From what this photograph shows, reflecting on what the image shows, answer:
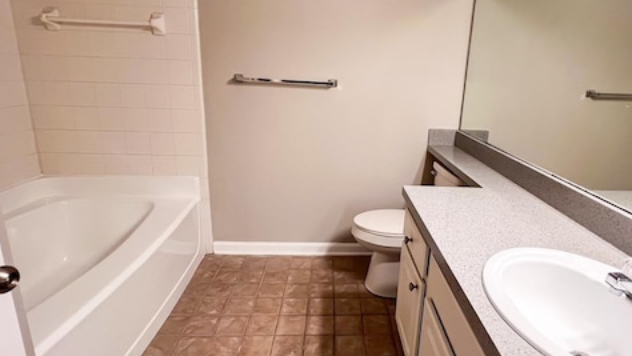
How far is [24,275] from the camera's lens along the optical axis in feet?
6.72

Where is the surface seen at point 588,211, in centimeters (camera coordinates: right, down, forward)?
(88, 11, 110)

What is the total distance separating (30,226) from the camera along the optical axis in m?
2.14

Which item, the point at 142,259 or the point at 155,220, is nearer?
the point at 142,259

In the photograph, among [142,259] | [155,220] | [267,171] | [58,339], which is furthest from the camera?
[267,171]

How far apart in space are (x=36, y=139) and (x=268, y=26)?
1.54 m

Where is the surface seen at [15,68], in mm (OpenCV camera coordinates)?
(-1649, -610, 2210)

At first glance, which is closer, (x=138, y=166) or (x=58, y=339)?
(x=58, y=339)

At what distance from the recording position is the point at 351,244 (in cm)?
254

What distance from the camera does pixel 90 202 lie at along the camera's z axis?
91.3 inches

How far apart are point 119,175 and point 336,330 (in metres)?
1.63

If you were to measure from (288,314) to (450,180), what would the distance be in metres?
1.12

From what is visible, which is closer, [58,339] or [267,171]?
[58,339]

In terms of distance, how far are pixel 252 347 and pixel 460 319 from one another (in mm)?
1175

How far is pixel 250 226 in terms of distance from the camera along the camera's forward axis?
2546mm

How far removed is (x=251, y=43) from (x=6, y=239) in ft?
5.57

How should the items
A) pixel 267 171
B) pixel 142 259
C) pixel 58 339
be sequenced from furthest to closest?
pixel 267 171, pixel 142 259, pixel 58 339

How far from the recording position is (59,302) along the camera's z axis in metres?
1.38

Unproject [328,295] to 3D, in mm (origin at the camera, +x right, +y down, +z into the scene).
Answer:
(83, 670, 2117)

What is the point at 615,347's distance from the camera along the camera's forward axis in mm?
757

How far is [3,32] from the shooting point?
7.01 ft

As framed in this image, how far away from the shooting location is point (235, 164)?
7.93ft

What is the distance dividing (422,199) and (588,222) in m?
0.54
